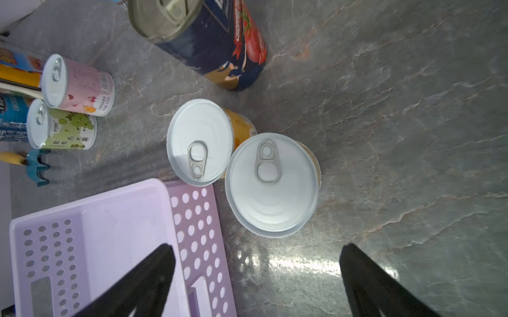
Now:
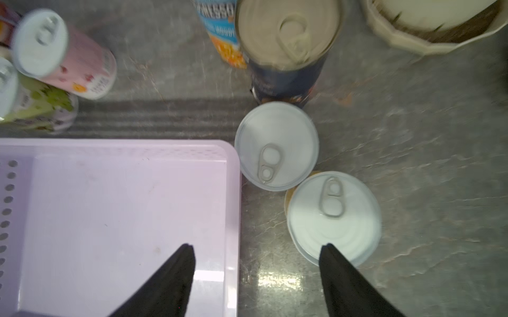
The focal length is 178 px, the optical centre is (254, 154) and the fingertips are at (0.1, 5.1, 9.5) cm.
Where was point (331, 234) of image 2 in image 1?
[272, 200]
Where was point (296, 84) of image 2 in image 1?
[203, 51]
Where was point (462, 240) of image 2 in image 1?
[479, 197]
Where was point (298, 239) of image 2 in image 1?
[245, 216]
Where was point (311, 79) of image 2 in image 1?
[218, 39]
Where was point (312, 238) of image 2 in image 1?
[256, 210]
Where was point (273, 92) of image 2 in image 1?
[195, 66]
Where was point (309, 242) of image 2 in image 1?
[255, 215]
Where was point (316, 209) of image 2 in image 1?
[253, 178]
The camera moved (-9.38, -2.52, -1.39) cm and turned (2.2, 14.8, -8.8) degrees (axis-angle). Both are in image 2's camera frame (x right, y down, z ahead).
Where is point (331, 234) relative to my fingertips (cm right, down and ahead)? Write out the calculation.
Same point in image 1: (272, 200)
Lens distortion: small
Corrected for the turn = (272, 200) rotated by (-2.2, -14.8, 8.8) degrees = (218, 207)
Shift in x = 218 - 331 = -113 px
Pixels from centre = 218 - 254 = -36 px
Depth = (focal length * move right - pixels from centre * move ahead) / shift = (178 * (-9.38) - (-36) * (-1.39)) / (-113) = (-1669.64 - 50.04) / (-113) = -1719.68 / (-113) = 15.2 cm
Right of the camera ~ 6.6 cm
Down from the camera ~ 6.3 cm
Offset = (right, down, depth) - fingertips = (6.6, 6.3, 15.2) - (0.1, 5.1, 9.5) = (6.5, 1.2, 5.7) cm
Between the fingers? no
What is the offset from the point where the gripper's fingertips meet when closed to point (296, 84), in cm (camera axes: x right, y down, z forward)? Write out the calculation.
Same point in image 1: (203, 51)
Lens distortion: small
Corrected for the turn = (203, 51) rotated by (-2.2, -14.8, 8.8) degrees = (168, 39)
Shift in x = 168 - 296 = -128 px
Pixels from centre = 168 - 254 = -86 px
Depth = (focal length * move right - pixels from centre * move ahead) / shift = (178 * (-9.38) - (-86) * (-1.39)) / (-128) = (-1669.64 - 119.54) / (-128) = -1789.18 / (-128) = 14.0 cm
Right of the camera ~ 3.3 cm
Down from the camera ~ -5.1 cm
Offset = (right, down, depth) - fingertips = (3.3, -5.1, 14.0) - (0.1, 5.1, 9.5) = (3.2, -10.2, 4.5) cm
Between the fingers? no
